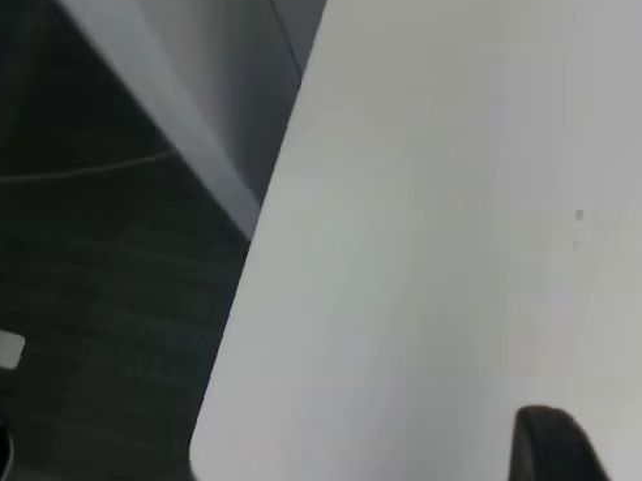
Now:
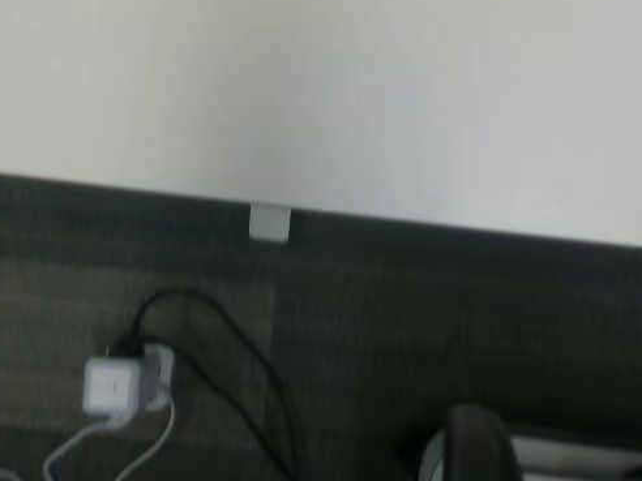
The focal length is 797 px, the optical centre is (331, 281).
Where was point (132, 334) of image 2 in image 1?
out of view
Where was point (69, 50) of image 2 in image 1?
[318, 405]
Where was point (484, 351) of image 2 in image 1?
out of view
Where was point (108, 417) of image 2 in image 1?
out of view
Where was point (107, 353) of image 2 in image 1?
out of view
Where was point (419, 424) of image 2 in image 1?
out of view
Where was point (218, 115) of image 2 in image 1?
[433, 476]
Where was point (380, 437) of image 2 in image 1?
out of view
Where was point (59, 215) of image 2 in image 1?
out of view
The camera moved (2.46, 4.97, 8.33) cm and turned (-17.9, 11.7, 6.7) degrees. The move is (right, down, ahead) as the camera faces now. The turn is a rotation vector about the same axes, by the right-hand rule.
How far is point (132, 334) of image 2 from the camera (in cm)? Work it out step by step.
Same point in image 1: out of view, so can't triangulate
Depth by eye ≈ 77.5 cm
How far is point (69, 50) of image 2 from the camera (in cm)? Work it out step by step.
Same point in image 1: (318, 405)
Lens distortion: small
Corrected for the turn = (318, 405) rotated by (17.9, -11.7, -6.7) degrees = (152, 164)
Parallax in y = 164 − 50 = 114 px
Pixels from centre = 164 − 281 = -117 px
Depth = (focal length × move down − pixels from centre × move ahead) / parallax = (797 × 4.97 − (-117) × 8.33) / 114 = (3961.09 − (-974.61)) / 114 = 4935.7 / 114 = 43.3 cm
